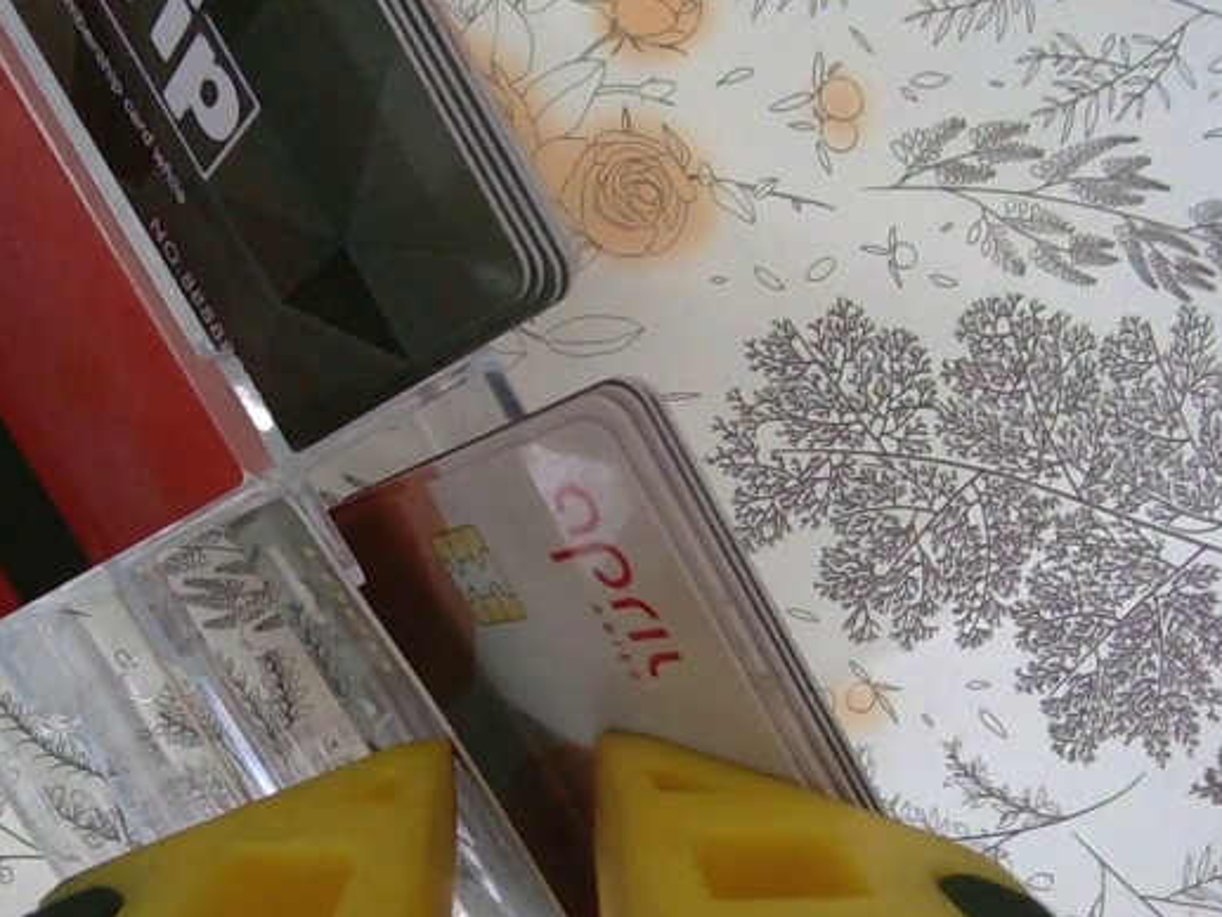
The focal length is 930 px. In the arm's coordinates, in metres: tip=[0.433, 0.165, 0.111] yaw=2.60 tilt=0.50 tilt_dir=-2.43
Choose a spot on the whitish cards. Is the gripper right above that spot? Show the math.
Whitish cards: pixel (625, 573)
Spot straight below the gripper: (518, 766)
Gap right in the picture ≈ 0.006 m
Gap up in the picture ≈ 0.022 m
Picture right, in the arm's axes = (cos(yaw), sin(yaw)) = (cos(2.60), sin(2.60)) = (-0.857, 0.516)
Picture up, in the arm's axes = (-sin(yaw), cos(yaw)) = (-0.516, -0.857)
Move = gap right × picture right + gap up × picture up = 0.006 × (-0.857, 0.516) + 0.022 × (-0.516, -0.857) = (-0.016, -0.016) m
Goal = tip + move = (0.433, 0.165) + (-0.016, -0.016) = (0.417, 0.149) m
Distance to move = √((-0.016)² + (-0.016)²) = 0.023 m
Lined up (within 0.02 m)? 0.023 ≥ 0.02, so no
